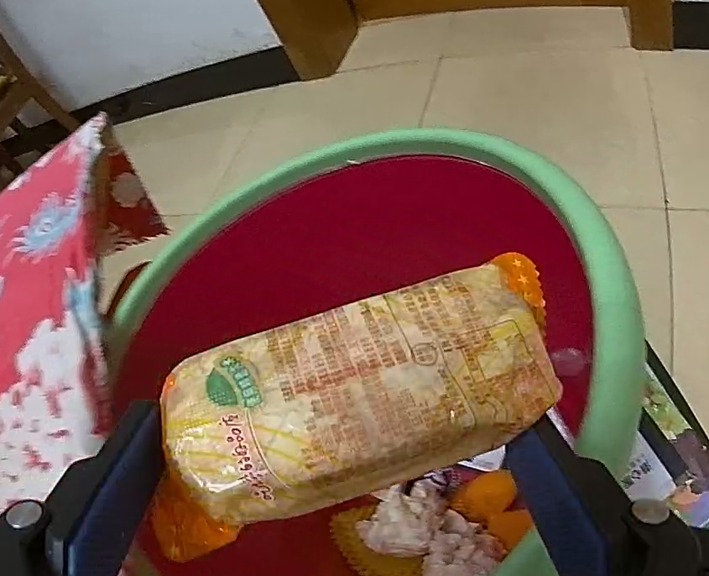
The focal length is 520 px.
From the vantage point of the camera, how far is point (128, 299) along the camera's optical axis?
26.3 cm

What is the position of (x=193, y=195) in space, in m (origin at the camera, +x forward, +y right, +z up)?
(1.286, -0.419, 0.241)

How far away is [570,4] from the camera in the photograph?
44.52 inches

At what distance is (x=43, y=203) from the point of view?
0.34m

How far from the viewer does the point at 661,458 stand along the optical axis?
0.32 m

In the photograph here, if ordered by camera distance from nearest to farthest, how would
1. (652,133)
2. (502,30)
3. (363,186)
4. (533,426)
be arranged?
(533,426), (363,186), (652,133), (502,30)

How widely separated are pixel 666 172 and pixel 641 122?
0.459 ft

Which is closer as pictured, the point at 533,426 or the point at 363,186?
the point at 533,426

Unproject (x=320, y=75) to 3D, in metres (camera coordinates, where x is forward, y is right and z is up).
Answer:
(1.345, -0.093, 0.586)

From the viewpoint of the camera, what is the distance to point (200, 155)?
4.516 feet

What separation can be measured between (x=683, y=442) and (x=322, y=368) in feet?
1.17

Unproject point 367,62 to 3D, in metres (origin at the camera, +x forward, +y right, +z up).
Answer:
(1.306, 0.039, 0.609)

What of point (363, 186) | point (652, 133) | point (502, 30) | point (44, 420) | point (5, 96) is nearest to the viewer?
point (44, 420)

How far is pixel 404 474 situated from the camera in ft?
0.34

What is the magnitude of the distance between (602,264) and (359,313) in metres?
0.08

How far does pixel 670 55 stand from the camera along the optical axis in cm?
91.1

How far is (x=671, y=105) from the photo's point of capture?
0.84m

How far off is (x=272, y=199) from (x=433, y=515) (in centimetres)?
23.1

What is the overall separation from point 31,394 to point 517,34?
1.28 meters

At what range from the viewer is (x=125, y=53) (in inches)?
57.11

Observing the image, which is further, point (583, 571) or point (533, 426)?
point (533, 426)

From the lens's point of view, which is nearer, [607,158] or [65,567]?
[65,567]

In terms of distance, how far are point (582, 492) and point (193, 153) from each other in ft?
4.86
